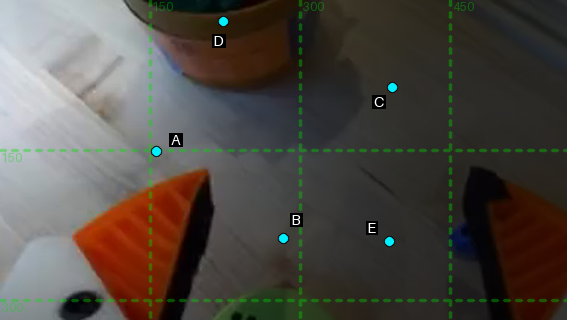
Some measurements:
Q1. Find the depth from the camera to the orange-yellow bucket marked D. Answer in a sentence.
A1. Relative to the camera, the orange-yellow bucket marked D sits at a depth of 31.5 cm.

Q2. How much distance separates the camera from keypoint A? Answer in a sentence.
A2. Keypoint A is at a depth of 38.9 cm.

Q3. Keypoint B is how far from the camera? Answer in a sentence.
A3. As far as I can tell, keypoint B is 35.4 cm from the camera.

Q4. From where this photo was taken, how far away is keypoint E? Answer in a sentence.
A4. The estimated depth of keypoint E from the camera is 34.7 cm.

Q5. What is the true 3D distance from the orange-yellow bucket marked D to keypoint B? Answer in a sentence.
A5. Measured point to point, the orange-yellow bucket marked D and keypoint B are 14.1 cm apart.

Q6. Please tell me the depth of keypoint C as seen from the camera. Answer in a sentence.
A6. From where the picture was taken, keypoint C is about 39.7 cm away.

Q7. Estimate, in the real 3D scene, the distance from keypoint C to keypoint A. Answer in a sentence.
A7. From keypoint C to keypoint A it is 17.7 cm.

